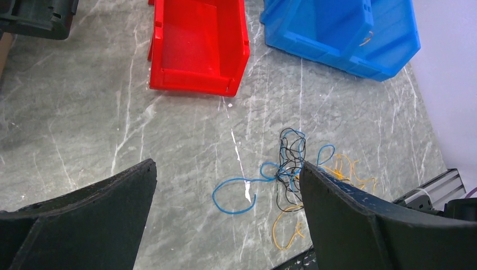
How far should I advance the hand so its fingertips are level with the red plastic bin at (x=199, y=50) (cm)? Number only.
25.9

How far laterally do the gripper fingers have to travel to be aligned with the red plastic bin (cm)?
left: 5.6

